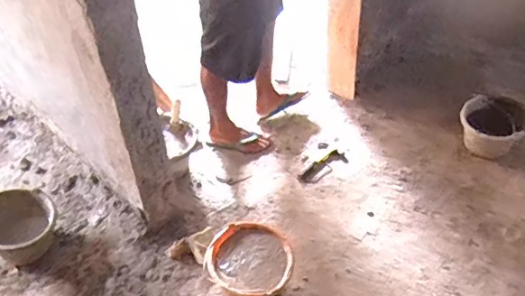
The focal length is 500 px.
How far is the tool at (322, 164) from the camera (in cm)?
186.4
